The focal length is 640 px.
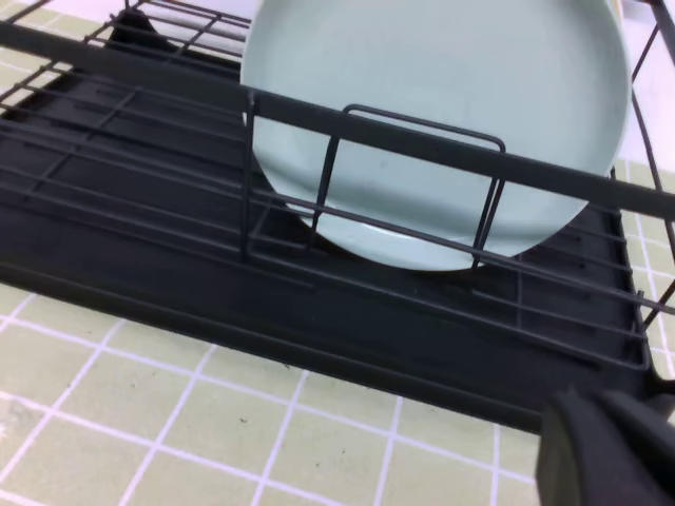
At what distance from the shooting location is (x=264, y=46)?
317mm

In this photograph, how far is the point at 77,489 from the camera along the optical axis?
25.2 cm

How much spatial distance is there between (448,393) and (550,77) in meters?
0.158

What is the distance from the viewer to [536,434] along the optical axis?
0.307 metres

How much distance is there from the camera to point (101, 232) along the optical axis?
35.9cm

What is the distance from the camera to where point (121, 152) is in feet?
1.342

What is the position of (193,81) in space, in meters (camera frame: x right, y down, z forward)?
(-0.055, -0.079, 0.269)

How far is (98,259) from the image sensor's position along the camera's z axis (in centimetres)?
34.3

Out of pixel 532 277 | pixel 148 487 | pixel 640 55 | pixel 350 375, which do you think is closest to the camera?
pixel 148 487

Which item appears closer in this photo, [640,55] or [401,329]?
[401,329]

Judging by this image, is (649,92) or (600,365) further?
(649,92)

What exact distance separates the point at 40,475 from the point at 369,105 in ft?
0.730

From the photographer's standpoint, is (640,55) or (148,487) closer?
(148,487)

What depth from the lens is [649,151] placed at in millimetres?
415

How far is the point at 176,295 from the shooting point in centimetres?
33.2

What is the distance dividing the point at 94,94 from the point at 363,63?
236 mm

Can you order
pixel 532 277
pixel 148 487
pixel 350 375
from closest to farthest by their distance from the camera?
pixel 148 487 → pixel 350 375 → pixel 532 277

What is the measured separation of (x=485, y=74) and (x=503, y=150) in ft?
0.121

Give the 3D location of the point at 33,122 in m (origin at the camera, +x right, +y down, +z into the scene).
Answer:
(-0.192, -0.098, 0.424)

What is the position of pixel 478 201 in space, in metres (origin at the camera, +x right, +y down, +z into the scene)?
(0.080, -0.037, 0.338)

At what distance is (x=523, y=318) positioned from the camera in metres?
0.361

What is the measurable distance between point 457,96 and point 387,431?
164 mm

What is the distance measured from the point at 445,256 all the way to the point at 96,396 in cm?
19.2
